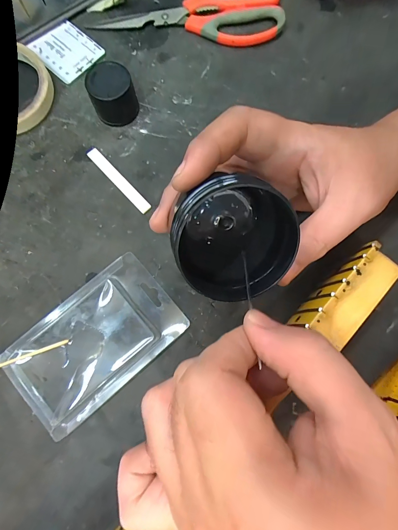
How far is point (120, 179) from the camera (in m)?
0.25
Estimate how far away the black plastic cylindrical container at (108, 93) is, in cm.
25.6
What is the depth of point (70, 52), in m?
0.28
